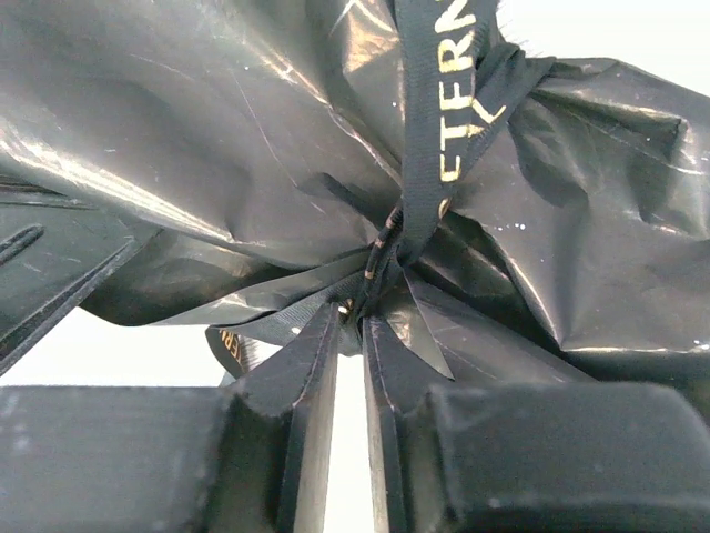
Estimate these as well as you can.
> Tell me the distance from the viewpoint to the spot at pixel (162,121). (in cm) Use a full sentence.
Seen from the camera, the spot at pixel (162,121) lies at a depth of 12.8 cm.
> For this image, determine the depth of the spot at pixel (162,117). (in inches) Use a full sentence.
The spot at pixel (162,117) appears at a camera distance of 5.1 in.
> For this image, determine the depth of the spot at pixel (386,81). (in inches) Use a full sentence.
The spot at pixel (386,81) lies at roughly 4.7 in from the camera.
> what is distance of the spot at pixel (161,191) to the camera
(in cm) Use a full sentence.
In this image, the depth of the spot at pixel (161,191) is roughly 12.5 cm.
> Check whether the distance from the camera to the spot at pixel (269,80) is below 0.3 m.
yes
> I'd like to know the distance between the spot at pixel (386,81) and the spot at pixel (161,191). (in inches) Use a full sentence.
The straight-line distance between the spot at pixel (386,81) and the spot at pixel (161,191) is 2.8 in.
